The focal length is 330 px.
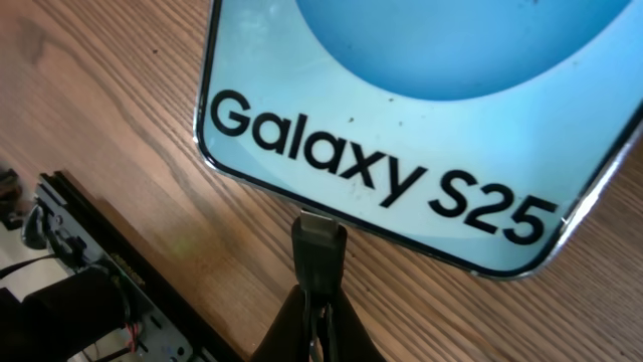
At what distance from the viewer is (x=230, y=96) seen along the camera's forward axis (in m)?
0.061

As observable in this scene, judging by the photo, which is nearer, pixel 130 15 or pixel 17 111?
pixel 130 15

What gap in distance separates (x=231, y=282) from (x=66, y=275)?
0.199m

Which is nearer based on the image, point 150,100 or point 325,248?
point 325,248

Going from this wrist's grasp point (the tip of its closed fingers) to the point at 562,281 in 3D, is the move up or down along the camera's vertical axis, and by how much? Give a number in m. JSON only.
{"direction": "down", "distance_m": 0.022}

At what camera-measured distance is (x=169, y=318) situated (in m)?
0.289

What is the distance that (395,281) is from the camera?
0.222 meters

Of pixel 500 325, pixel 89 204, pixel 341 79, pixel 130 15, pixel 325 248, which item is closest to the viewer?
pixel 341 79

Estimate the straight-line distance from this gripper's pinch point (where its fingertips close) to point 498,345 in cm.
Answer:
17.2

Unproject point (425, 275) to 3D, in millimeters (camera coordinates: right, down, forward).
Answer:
(70, 62, 213)

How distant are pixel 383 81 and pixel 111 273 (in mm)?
334

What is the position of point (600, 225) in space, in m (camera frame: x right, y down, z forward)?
(0.149, 0.024, 0.170)

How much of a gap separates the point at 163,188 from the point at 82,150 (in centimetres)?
11.2

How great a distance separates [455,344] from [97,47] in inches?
14.79

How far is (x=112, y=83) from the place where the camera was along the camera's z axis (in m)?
0.292

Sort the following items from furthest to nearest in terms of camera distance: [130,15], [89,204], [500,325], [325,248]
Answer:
1. [89,204]
2. [130,15]
3. [500,325]
4. [325,248]

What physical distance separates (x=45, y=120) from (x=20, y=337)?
0.726 feet

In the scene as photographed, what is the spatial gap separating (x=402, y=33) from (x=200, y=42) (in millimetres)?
234

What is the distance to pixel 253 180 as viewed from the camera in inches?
2.58

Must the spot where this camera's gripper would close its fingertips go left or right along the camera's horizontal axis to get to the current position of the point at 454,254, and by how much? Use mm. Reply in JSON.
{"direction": "right", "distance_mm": 25}

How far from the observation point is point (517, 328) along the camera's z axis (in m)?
0.197

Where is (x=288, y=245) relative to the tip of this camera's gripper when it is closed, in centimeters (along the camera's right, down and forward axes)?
(-2.3, 1.6, 15.6)

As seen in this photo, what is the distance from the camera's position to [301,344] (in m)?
0.064

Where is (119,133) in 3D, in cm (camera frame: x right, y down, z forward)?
(-18.6, -4.4, 30.1)

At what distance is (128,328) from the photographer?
0.293 metres

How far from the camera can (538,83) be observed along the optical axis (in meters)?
0.048

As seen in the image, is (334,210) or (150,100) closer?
(334,210)
